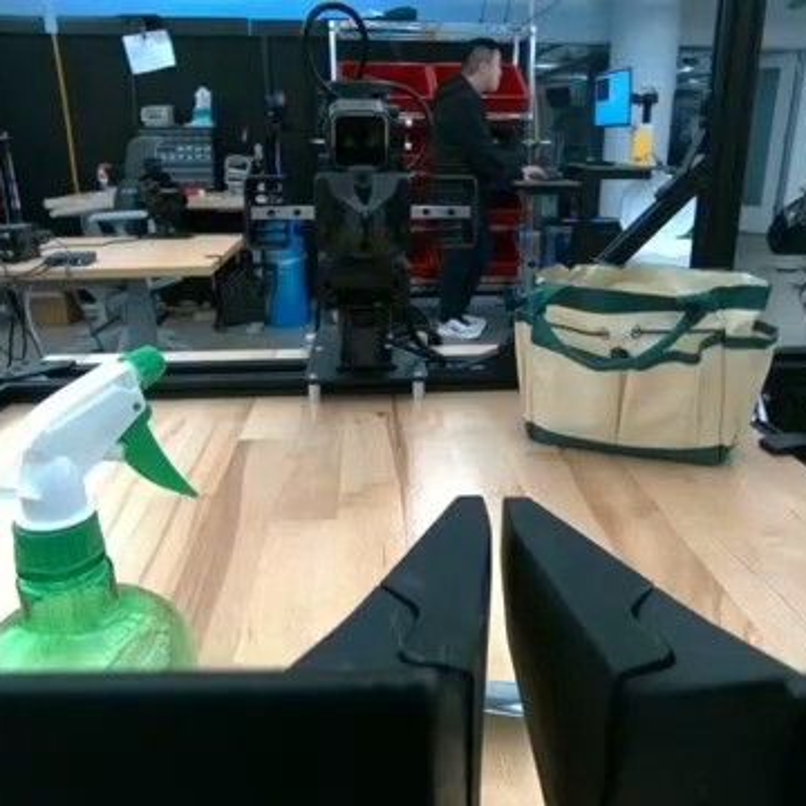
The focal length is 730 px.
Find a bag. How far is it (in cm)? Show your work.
Location: (645, 339)
Endpoints: (517, 352), (765, 370)
Span in the image = √((765 - 517)² + (370 - 352)²) = 249 px
Actual span ≈ 19.7 cm
Depth = focal length · actual span / span in the image = 730 · 19.7 / 249 = 57.8 cm
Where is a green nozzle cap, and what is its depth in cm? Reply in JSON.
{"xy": [148, 366], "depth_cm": 29.3}
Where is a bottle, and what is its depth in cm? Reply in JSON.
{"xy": [90, 625], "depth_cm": 26.3}
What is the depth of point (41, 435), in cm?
25.5
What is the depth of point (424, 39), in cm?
448.7
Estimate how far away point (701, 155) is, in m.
0.714
